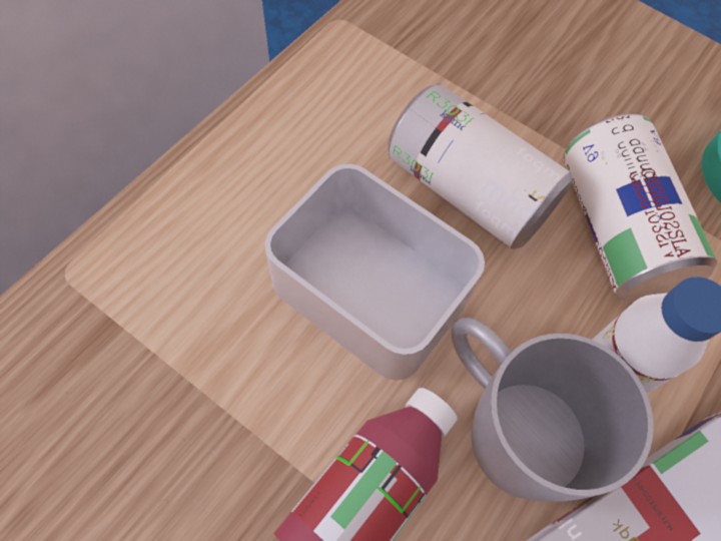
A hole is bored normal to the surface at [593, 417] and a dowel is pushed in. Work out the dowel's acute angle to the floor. 6°
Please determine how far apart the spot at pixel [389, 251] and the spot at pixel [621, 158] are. 6.8 inches
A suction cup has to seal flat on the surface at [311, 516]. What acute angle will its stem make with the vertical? 34°
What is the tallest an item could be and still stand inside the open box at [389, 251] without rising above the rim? 2.1 inches
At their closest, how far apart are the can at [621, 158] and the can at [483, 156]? 0.4 inches
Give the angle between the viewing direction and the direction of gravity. 25°
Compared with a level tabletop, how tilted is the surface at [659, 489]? 0°
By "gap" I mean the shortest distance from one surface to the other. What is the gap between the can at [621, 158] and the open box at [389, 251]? 3.7 inches
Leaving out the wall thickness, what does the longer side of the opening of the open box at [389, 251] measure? 4.6 inches
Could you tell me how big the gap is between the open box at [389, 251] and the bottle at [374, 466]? 0.6 inches
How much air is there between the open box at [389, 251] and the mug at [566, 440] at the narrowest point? 0.2 inches
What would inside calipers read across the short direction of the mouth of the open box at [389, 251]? 3.4 inches
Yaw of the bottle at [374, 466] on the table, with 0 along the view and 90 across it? 35°
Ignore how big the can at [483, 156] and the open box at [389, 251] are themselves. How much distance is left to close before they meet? 1.3 inches
